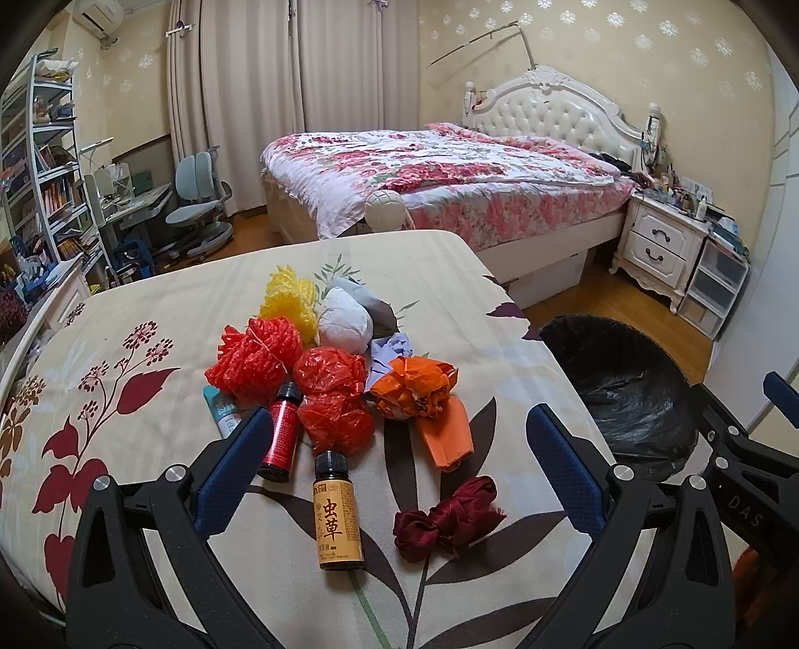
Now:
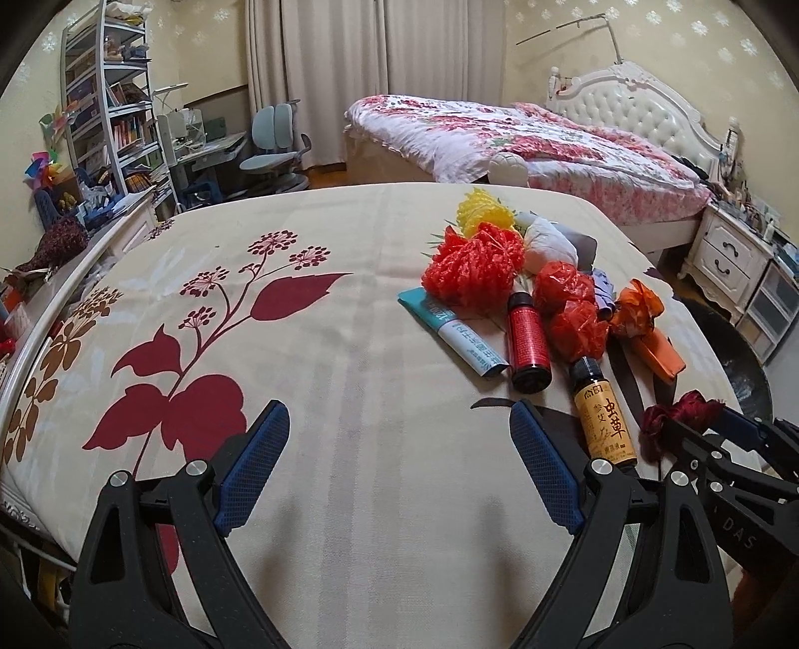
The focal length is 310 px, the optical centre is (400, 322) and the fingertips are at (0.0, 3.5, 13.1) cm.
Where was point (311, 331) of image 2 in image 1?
[146, 424]
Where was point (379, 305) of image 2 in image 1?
[189, 400]
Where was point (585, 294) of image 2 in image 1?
[328, 386]
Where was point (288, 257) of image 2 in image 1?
[146, 352]
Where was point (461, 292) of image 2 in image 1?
[231, 390]
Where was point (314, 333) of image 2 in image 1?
[148, 426]
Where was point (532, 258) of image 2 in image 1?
[321, 336]
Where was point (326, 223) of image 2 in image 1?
[180, 310]
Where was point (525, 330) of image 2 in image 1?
[274, 426]
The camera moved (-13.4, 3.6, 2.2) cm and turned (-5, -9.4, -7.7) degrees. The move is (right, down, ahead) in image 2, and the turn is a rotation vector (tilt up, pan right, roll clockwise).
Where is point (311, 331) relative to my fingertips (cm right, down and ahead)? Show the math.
Same point in image 1: (146, 424)
Lens distortion: too large to triangulate
Depth by eye ≈ 20.7 cm
Right of the camera ≈ -6.2 cm
Down from the camera ≈ 0.6 cm
Offset = (right, down, depth) - fingertips = (-6.2, 0.6, 20.7) - (0.0, 3.5, 13.1) = (-6.2, -2.9, 7.6) cm
If I closed now, would that point be between the fingertips? no
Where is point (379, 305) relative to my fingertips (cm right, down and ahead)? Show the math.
Same point in image 1: (189, 400)
Lens distortion: too large to triangulate
Depth by eye ≈ 22.3 cm
Right of the camera = (x - centre x) * depth / focal length = (379 - 400) * 22.3 / 310 = -1.5 cm
Down from the camera = (y - centre y) * depth / focal length = (305 - 322) * 22.3 / 310 = -1.2 cm
Offset = (right, down, depth) - fingertips = (-1.5, -1.2, 22.3) - (0.0, 3.5, 13.1) = (-1.5, -4.7, 9.2) cm
If I closed now, would that point be between the fingertips? no
